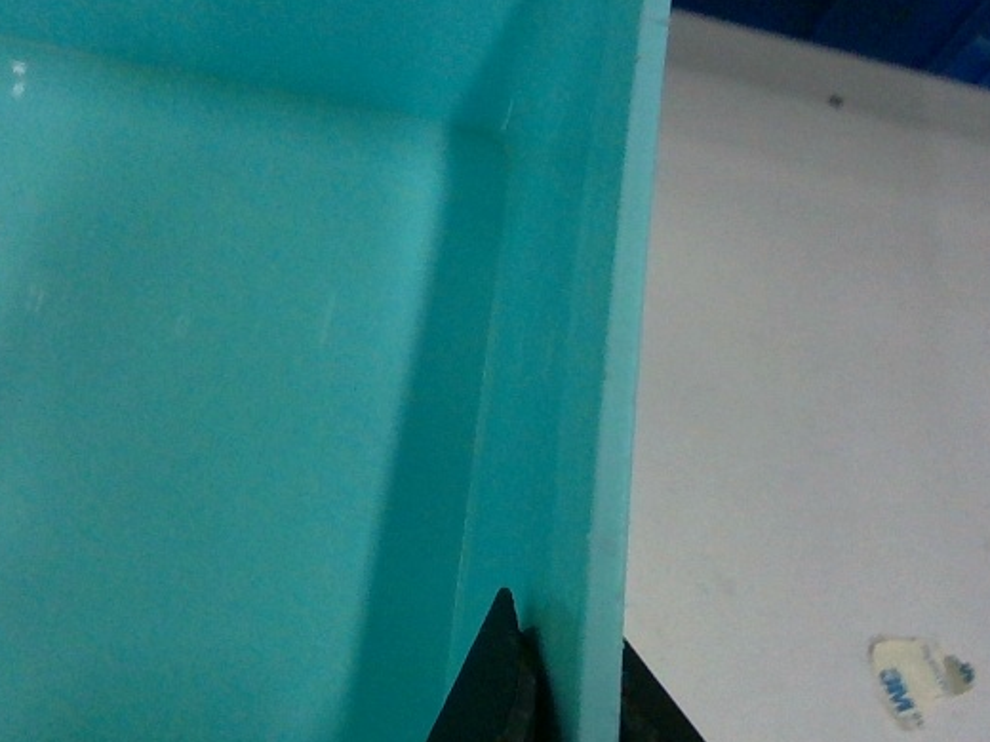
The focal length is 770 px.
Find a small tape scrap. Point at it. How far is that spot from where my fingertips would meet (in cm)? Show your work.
Where the fingertips would meet: pixel (540, 604), depth ≈ 10.1 cm
Small tape scrap: pixel (918, 678), depth ≈ 23.9 cm
Forward = object depth - fingertip depth = 23.9 - 10.1 = 13.8 cm
Right of the fingertips ≈ 13.2 cm
Down from the fingertips ≈ 5.5 cm
Straight-line distance = √(forward² + right² + down²) = √(13.8² + 13.2² + 5.5²) = 19.9 cm
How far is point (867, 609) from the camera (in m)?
0.24
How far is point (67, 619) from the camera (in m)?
0.16
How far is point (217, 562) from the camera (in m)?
0.17
